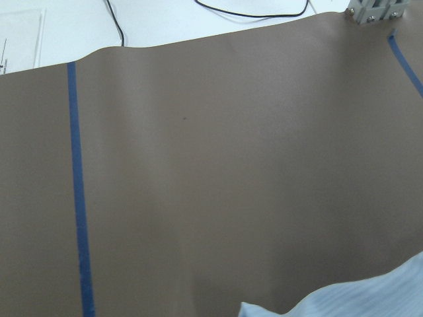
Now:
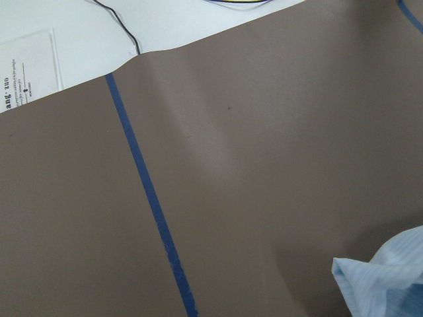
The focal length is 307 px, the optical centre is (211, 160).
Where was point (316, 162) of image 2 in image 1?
[261, 191]
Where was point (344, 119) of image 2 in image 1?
[301, 150]
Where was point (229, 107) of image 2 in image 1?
[184, 117]
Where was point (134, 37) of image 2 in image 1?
[122, 32]
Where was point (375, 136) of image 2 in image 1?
[331, 174]
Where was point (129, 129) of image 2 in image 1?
[76, 122]
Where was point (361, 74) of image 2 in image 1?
[332, 106]
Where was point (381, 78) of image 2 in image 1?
[351, 113]
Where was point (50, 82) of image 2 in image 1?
[27, 62]
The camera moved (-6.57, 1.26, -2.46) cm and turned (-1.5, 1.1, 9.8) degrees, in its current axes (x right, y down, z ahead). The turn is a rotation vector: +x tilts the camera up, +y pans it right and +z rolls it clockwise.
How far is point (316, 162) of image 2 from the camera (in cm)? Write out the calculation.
In image 1: (261, 191)
Lens distortion: small
Corrected for the turn = (261, 191) rotated by (1.5, -1.1, -9.8) degrees = (259, 174)
Disparity in x = 259 - 316 = -57 px
Pixels from centre = 259 - 211 = 48 px
Depth = (focal length * move right - pixels from centre * move ahead) / disparity = (307 * (-6.57) - 48 * (-2.46)) / (-57) = (-2016.99 - (-118.08)) / (-57) = -1898.91 / (-57) = 33.3 cm
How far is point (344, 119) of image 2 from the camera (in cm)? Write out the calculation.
In image 1: (301, 150)
Lens distortion: small
Corrected for the turn = (301, 150) rotated by (1.5, -1.1, -9.8) degrees = (291, 127)
Disparity in x = 291 - 344 = -53 px
Pixels from centre = 291 - 211 = 80 px
Depth = (focal length * move right - pixels from centre * move ahead) / disparity = (307 * (-6.57) - 80 * (-2.46)) / (-53) = (-2016.99 - (-196.8)) / (-53) = -1820.19 / (-53) = 34.3 cm
